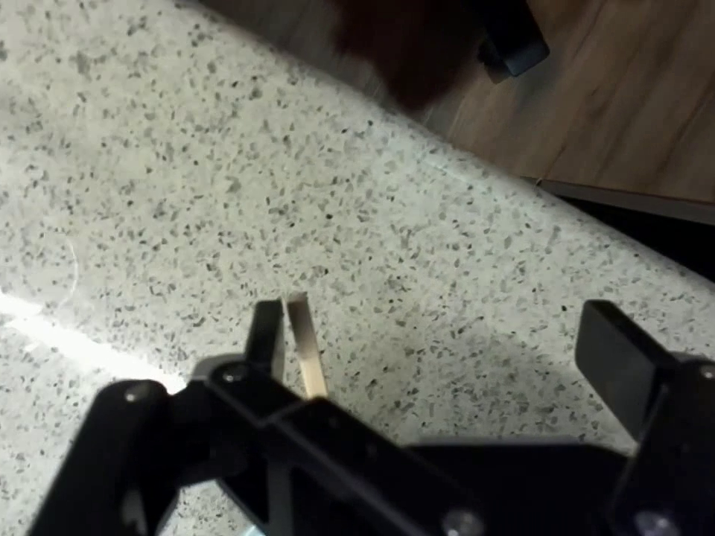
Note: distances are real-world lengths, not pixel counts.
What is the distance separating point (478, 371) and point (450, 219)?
7.9cm

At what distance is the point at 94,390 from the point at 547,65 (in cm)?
110.5

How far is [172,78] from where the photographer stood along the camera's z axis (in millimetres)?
237

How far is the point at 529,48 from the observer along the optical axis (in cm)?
105.5

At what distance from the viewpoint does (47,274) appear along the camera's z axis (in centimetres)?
24.9

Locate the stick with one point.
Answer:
[307, 350]

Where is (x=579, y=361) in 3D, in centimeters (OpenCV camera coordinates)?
(6.5, 2.8, 16.4)

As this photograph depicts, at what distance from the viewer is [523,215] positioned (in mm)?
267

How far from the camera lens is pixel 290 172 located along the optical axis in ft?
0.82

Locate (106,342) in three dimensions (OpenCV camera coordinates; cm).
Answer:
(-12.1, 3.6, 25.8)

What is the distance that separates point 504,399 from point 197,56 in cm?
22.2

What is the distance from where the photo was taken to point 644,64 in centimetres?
115.0

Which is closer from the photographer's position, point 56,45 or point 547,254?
point 56,45

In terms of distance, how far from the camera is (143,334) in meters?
0.26

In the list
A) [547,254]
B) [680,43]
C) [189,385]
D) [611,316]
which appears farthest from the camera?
[680,43]

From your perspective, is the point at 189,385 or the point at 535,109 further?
the point at 535,109

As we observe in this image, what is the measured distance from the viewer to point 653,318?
0.925 feet

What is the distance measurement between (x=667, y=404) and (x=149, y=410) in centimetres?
9.5
